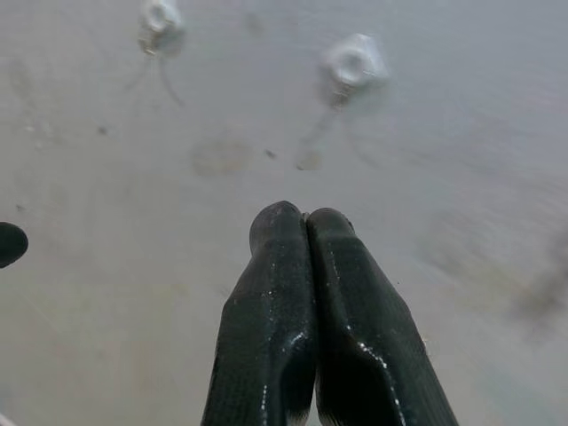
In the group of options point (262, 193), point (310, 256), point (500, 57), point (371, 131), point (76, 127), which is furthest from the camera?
point (76, 127)

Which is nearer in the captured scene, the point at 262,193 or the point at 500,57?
the point at 500,57

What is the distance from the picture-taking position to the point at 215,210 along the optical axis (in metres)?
0.415

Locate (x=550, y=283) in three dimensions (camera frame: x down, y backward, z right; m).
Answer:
(0.061, -0.287, 0.216)

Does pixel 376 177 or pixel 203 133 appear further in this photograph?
pixel 203 133

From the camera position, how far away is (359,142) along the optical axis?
0.325 m

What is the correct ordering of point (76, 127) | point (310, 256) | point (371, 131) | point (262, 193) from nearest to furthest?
point (310, 256), point (371, 131), point (262, 193), point (76, 127)

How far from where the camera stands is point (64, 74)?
18.36 inches

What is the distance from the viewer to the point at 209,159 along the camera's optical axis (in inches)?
15.83

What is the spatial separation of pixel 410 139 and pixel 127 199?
0.354m

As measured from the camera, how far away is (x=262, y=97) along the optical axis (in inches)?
14.06

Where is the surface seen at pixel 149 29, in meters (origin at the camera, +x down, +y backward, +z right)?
(-0.193, -0.391, -0.142)

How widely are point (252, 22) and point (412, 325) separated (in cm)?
34.5

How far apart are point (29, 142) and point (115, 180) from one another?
174 millimetres

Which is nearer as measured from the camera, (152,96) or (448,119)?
(448,119)

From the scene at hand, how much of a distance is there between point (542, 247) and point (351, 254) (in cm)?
28.9

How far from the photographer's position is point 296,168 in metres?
0.359

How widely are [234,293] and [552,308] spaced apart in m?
0.327

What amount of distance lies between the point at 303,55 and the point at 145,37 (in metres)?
0.188

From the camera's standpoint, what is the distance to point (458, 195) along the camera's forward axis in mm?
302

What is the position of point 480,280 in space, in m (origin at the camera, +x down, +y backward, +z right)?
(0.062, -0.309, 0.172)

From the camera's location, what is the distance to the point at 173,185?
43.3 cm

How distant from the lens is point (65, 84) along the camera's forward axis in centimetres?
47.0
